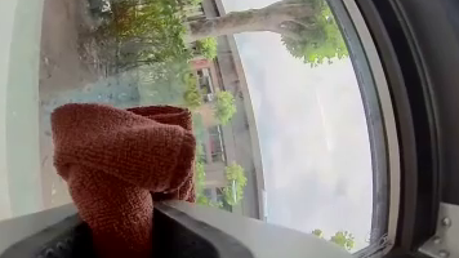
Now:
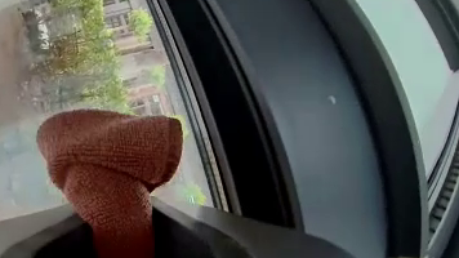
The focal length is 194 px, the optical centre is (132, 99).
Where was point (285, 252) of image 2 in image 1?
on the gripper
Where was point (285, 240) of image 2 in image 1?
on the gripper
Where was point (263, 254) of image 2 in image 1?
on the gripper
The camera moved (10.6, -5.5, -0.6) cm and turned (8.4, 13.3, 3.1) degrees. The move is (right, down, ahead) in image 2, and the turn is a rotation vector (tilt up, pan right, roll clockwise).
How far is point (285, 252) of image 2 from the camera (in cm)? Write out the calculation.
Same point in image 1: it moves with the camera, so can't triangulate
Depth by eye ≈ 4.2 cm
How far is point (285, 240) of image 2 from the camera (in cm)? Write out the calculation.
Same point in image 1: it moves with the camera, so can't triangulate
Depth by eye ≈ 4.8 cm
